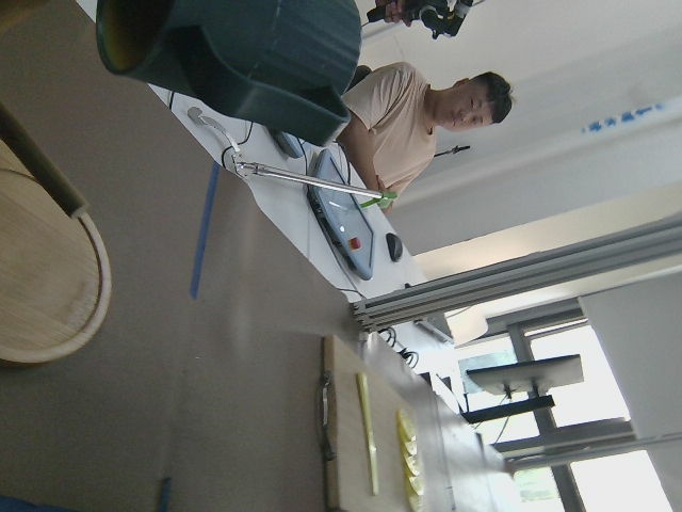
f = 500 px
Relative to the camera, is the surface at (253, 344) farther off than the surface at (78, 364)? Yes.
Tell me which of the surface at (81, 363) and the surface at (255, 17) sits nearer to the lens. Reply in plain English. the surface at (255, 17)
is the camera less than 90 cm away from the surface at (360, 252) No.
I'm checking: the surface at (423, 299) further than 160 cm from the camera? No.
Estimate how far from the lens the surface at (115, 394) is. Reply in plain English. The depth is 36.9 cm.
